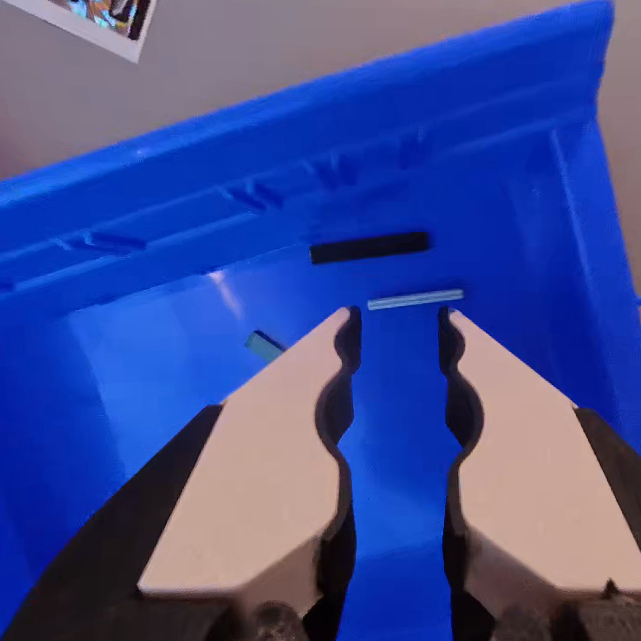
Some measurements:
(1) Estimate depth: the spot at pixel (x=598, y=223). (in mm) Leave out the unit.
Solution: 138
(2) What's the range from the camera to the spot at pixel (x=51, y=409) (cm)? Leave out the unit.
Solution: 24.0
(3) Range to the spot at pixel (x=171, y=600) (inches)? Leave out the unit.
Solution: 2.5
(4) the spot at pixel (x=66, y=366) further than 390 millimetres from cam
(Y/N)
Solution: N
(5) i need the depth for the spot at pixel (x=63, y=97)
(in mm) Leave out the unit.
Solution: 227
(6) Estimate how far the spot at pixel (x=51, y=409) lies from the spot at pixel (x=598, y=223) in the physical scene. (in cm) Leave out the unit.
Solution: 23.8
